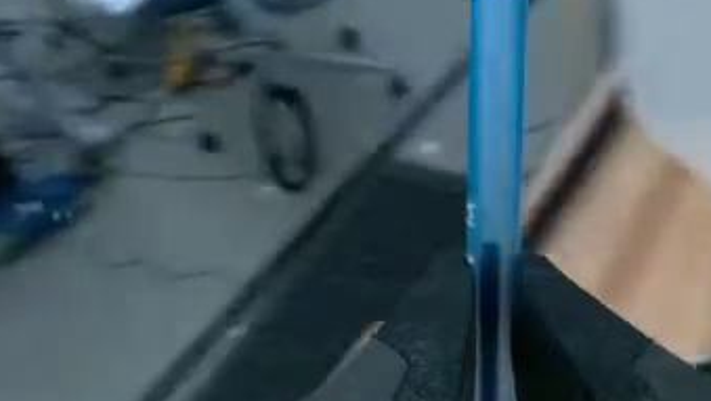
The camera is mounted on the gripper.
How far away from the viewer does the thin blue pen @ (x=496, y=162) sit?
approx. 99 millimetres
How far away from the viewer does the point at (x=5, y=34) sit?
approx. 2400 millimetres
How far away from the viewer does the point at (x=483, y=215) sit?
approx. 100 millimetres
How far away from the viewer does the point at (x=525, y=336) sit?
approx. 84 millimetres
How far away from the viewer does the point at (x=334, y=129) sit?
approx. 2151 millimetres
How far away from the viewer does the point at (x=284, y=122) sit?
approx. 1914 millimetres
